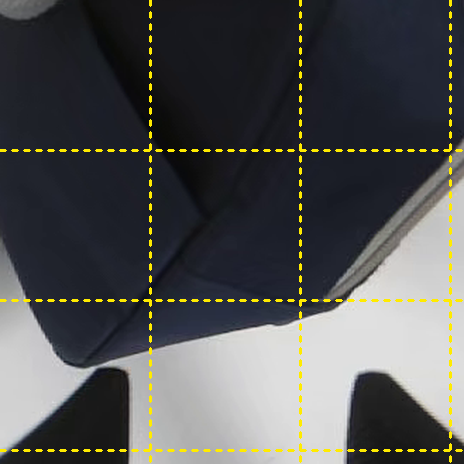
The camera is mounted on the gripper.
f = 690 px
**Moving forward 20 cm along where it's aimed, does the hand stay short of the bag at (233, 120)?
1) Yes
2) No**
2

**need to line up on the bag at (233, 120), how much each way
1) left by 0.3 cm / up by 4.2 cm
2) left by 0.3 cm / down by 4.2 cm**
1

